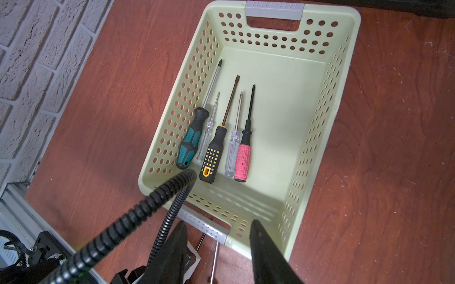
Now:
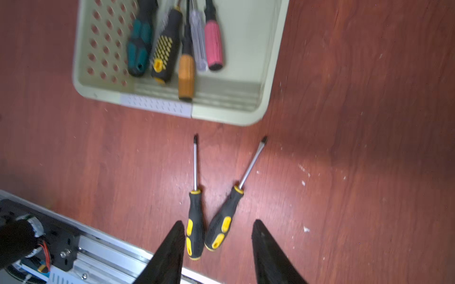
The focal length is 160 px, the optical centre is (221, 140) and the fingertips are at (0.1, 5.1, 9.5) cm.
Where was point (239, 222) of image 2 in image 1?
out of view
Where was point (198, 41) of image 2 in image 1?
[232, 154]
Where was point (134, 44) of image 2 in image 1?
[186, 147]
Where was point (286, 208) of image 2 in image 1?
out of view
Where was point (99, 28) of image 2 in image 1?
[165, 138]
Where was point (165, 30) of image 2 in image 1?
[212, 141]
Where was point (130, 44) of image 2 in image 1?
[183, 146]
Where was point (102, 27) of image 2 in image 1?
[167, 136]
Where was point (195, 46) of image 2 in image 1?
[229, 157]
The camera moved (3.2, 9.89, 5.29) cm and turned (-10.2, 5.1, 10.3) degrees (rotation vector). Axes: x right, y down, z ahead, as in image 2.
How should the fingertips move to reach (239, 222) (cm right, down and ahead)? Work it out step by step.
Same point in image 1: out of view, so can't triangulate
Depth by eye ≈ 22.2 cm
Right of the camera ≈ 2.4 cm
Down from the camera ≈ 10.6 cm
Offset = (right, down, depth) − fingertips = (2.4, 10.6, 22.2) − (0.1, 5.1, 9.5) = (2.3, 5.5, 12.7) cm
If I closed now, would that point be between the fingertips? no
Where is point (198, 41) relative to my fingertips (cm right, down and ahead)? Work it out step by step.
Same point in image 1: (232, 154)
Lens distortion: small, but non-square pixels can throw off triangulation
Depth by eye ≈ 21.6 cm
Right of the camera ≈ -3.2 cm
Down from the camera ≈ -12.5 cm
Offset = (right, down, depth) − fingertips = (-3.2, -12.5, 21.6) − (0.1, 5.1, 9.5) = (-3.3, -17.6, 12.1) cm
If I closed now, would that point be between the fingertips? no
